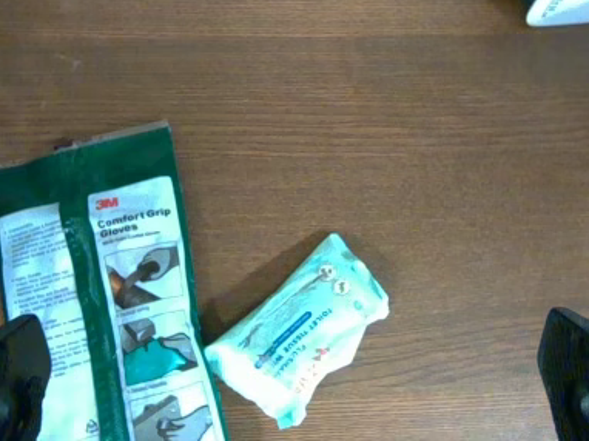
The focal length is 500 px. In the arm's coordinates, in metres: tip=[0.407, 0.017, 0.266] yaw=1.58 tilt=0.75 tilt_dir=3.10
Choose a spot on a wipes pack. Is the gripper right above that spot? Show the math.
Wipes pack: pixel (293, 341)
Going straight down, the gripper lands at: (278, 321)
Offset right in the picture ≈ 0.010 m
Offset up in the picture ≈ -0.012 m
Picture right, in the arm's axes = (cos(yaw), sin(yaw)) = (cos(1.58), sin(1.58)) = (-0.009, 1.000)
Picture up, in the arm's axes = (-sin(yaw), cos(yaw)) = (-1.000, -0.009)
Move = offset right × picture right + offset up × picture up = 0.010 × (-0.009, 1.000) + (-0.012) × (-1.000, -0.009) = (0.012, 0.010) m
New position = tip + move = (0.407, 0.017) + (0.012, 0.010) = (0.419, 0.027) m
Length of the move = √(0.012² + 0.010²) = 0.016 m
Lined up (within 0.02 m)? 0.016 < 0.02, so yes
